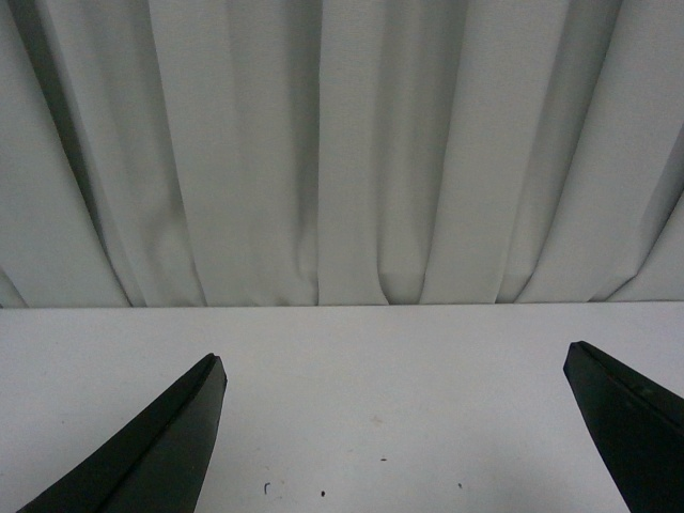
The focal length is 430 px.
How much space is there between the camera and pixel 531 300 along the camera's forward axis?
1.832 ft

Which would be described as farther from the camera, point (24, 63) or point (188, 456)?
point (24, 63)

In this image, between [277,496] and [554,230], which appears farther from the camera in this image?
[554,230]

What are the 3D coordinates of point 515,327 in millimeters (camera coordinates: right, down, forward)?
(213, 81, 521)

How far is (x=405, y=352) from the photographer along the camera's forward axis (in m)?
0.486

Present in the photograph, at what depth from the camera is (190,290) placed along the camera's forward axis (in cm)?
54.8

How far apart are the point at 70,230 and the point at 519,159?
49.5 centimetres

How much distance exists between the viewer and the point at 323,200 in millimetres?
445

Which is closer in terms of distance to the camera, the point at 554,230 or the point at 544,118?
the point at 544,118

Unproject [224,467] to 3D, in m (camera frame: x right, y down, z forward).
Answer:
(-0.101, 0.177, 0.363)

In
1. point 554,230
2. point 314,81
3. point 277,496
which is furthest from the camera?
point 554,230

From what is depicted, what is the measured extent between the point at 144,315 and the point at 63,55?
0.308 m

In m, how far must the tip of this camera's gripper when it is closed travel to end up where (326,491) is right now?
0.295

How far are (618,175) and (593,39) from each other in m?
0.136

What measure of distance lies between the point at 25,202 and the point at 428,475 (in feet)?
1.617

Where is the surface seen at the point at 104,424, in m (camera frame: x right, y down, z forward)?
(-0.229, 0.157, 0.405)

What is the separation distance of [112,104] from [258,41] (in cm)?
15.3

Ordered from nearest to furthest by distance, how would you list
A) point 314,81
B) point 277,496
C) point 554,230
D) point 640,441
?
point 640,441 → point 277,496 → point 314,81 → point 554,230

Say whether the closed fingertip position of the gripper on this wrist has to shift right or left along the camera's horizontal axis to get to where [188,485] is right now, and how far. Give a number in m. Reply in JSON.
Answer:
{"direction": "left", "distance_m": 0.039}

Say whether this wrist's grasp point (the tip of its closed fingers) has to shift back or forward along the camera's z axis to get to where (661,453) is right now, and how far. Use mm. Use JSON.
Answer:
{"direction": "back", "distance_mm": 30}

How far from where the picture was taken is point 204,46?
356 millimetres

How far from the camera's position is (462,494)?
341mm

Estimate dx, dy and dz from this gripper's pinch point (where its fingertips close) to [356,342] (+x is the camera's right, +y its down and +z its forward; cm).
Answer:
(0.8, 7.3, 40.0)

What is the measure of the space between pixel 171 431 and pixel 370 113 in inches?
14.04

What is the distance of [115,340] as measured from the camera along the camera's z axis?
19.92 inches

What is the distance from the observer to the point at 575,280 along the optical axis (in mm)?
529

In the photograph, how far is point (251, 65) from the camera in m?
0.374
